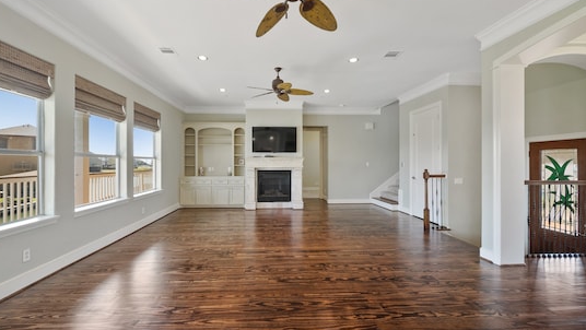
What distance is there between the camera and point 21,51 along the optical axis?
216 centimetres

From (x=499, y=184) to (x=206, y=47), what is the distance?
3.97 meters

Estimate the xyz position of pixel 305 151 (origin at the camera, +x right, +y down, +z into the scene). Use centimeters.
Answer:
(40, -49, 866)

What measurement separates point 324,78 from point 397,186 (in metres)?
4.06

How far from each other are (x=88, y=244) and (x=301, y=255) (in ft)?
8.91

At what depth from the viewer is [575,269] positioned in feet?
9.57

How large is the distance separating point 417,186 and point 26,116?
641cm

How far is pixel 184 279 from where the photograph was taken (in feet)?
8.11

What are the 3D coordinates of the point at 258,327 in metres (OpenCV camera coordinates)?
(-0.26, 1.18, 1.79)

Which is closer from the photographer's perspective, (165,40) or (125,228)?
(165,40)

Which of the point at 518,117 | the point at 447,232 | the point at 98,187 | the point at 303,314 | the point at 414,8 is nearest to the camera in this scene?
the point at 303,314

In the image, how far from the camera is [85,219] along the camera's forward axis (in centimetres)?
299

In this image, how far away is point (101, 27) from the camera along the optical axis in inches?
105

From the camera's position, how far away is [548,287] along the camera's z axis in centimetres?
248

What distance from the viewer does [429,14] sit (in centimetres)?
260

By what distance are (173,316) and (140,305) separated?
0.37m

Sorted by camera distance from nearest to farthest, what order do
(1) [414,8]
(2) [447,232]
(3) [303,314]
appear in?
(3) [303,314] < (1) [414,8] < (2) [447,232]

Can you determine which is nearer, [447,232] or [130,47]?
[130,47]

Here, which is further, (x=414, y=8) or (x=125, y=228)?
(x=125, y=228)

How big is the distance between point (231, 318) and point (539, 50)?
13.0 ft

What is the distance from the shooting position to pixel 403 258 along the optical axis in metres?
3.15

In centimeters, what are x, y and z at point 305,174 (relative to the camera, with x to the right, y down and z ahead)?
(40, 32, 860)

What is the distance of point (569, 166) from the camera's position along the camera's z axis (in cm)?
419
